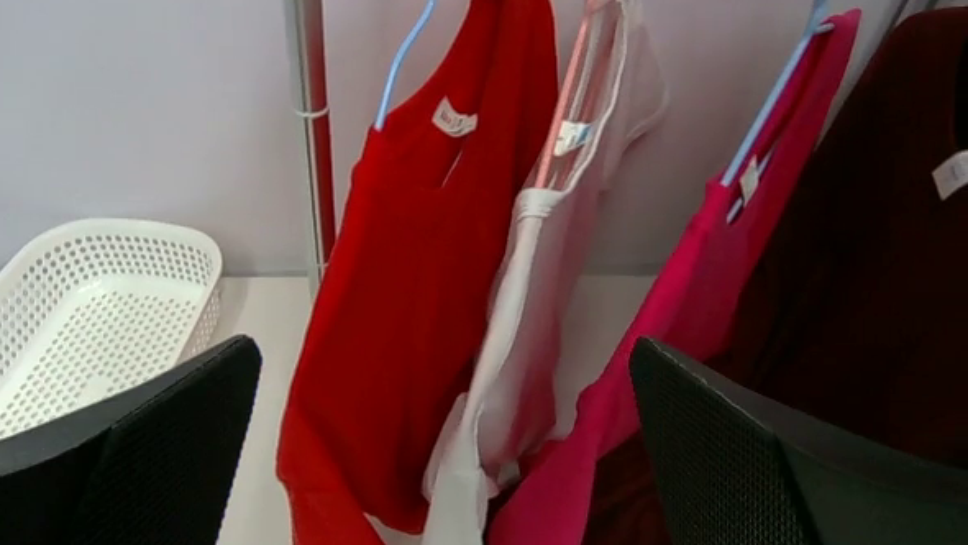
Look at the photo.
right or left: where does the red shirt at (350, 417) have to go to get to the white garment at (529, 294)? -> right
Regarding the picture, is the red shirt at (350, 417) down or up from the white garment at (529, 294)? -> down
